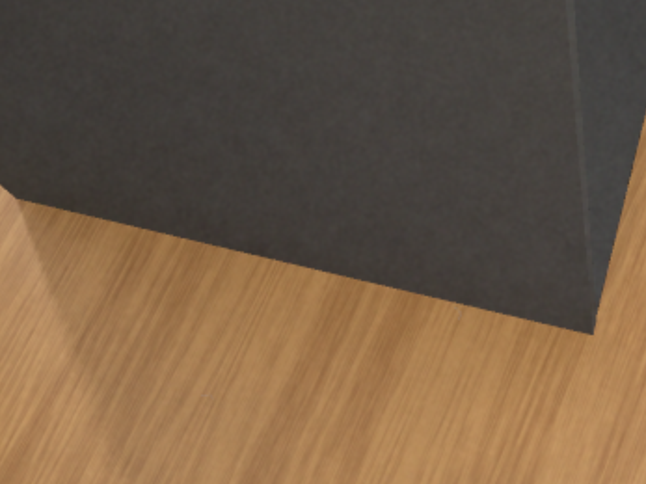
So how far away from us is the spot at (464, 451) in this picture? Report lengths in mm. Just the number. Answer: 509
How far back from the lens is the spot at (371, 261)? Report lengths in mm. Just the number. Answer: 513
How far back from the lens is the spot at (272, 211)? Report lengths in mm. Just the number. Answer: 489
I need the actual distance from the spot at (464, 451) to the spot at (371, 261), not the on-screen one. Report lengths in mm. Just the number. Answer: 89
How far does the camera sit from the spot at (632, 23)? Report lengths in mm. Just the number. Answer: 554
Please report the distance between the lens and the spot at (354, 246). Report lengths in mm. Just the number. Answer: 500
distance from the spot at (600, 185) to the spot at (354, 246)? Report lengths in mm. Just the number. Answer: 118
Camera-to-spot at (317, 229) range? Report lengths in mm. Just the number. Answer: 494
